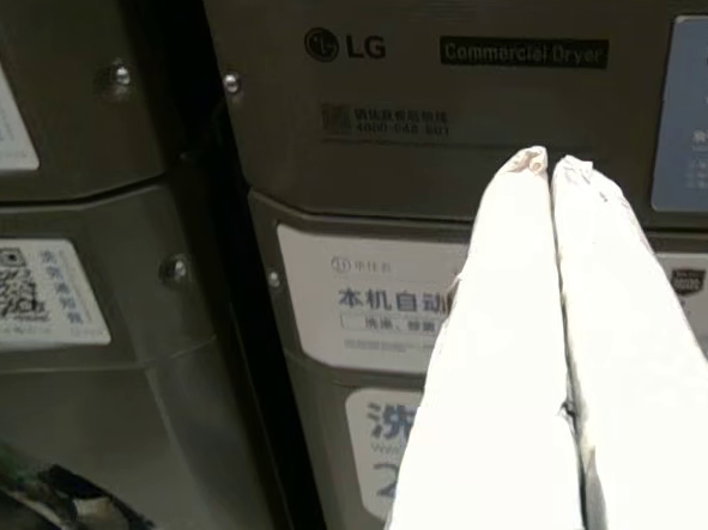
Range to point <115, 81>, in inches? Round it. 18 inches
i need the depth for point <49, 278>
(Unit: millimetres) 522 millimetres
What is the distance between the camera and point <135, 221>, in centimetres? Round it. 50 centimetres
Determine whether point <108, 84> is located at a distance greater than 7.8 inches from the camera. yes
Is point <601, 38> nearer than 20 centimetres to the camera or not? no
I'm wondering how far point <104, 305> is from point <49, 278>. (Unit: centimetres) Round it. 4 centimetres
